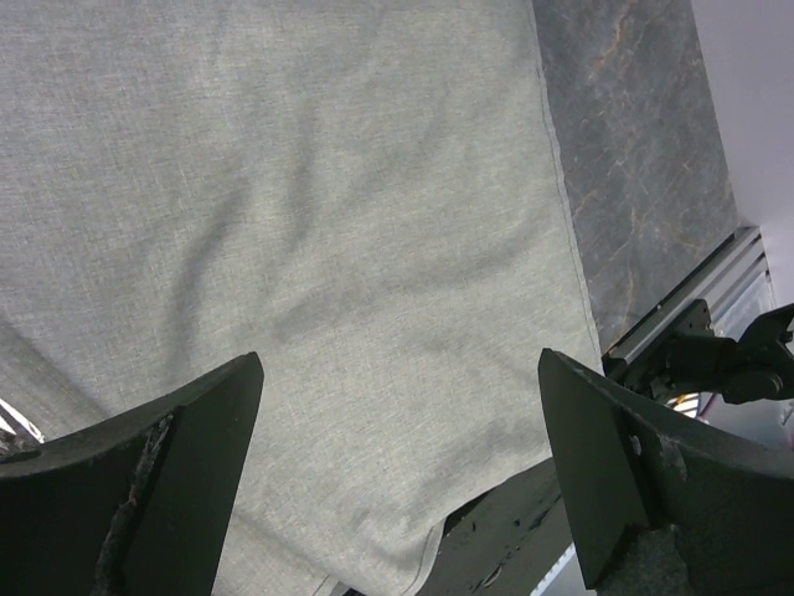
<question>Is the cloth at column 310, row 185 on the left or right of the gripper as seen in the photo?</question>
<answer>Left</answer>
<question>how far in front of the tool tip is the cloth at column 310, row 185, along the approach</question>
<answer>0.187 meters</answer>
